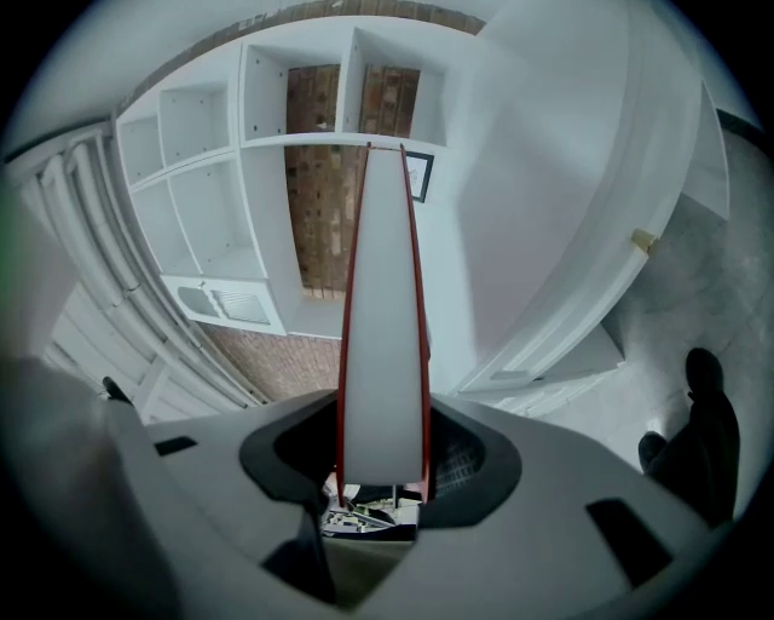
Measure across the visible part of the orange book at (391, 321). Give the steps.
True size ≈ 4.6 cm
Edges: (343, 321), (425, 322)
Apparent size = √((425 − 343)² + (322 − 321)²) = 82 px
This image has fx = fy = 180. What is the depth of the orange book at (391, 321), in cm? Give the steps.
Distance = focal length × true size ÷ apparent size = 180 × 4.6 ÷ 82 = 10.1 cm
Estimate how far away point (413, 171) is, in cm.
51.5
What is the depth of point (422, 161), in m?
0.483
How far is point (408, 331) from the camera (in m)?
0.101
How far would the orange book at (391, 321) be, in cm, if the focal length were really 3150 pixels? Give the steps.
Distance = focal length × true size ÷ apparent size = 3150 × 4.6 ÷ 82 = 176.7 cm
